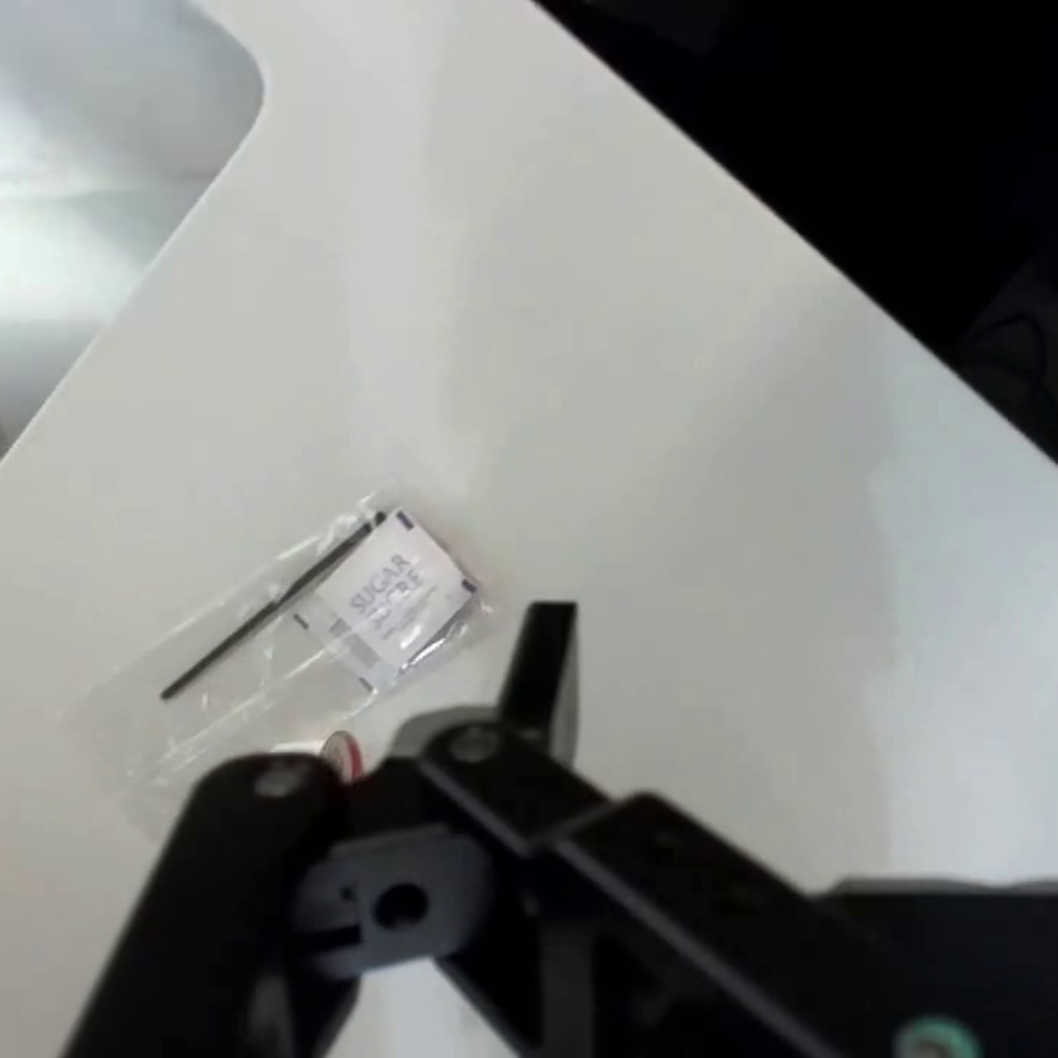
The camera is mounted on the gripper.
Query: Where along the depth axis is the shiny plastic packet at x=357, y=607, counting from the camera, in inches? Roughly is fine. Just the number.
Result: 17
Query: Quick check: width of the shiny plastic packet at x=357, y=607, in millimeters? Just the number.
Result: 70
